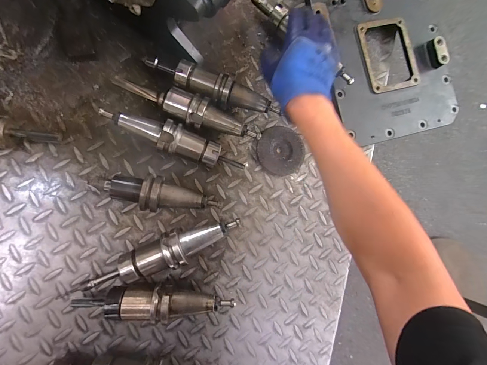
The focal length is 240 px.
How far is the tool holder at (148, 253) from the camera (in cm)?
39.4
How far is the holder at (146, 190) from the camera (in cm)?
40.2
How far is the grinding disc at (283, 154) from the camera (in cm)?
47.2
